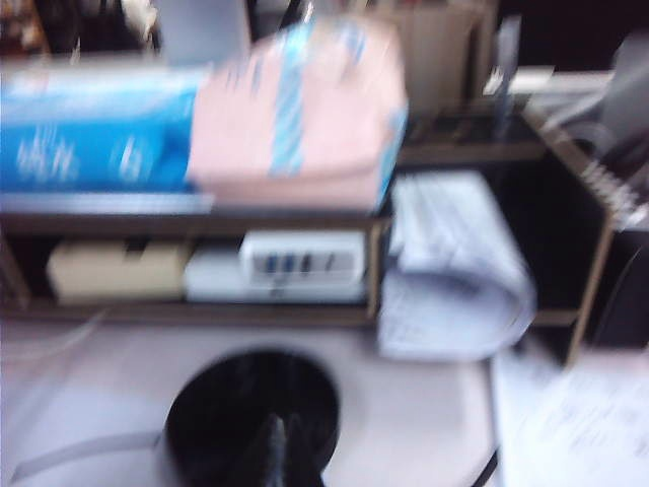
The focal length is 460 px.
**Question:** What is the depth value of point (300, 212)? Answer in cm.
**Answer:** 27.5cm

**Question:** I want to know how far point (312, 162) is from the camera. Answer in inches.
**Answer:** 9.7in

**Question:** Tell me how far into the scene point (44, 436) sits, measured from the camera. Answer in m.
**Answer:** 0.284m

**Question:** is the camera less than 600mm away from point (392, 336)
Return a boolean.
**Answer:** true

